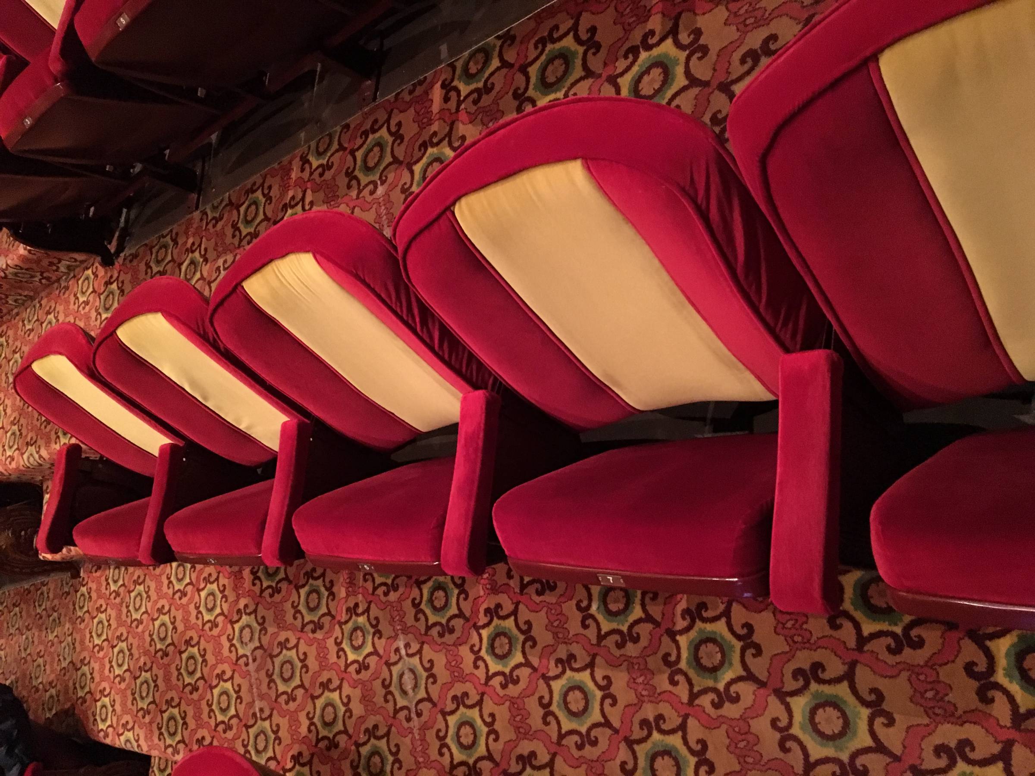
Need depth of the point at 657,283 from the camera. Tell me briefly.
1.48 m from the camera.
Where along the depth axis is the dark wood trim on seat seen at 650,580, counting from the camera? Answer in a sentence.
The camera is 1.58 m from the dark wood trim on seat seen at 650,580.
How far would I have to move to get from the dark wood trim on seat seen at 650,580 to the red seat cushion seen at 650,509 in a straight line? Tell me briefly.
Looks like 0.12 m.
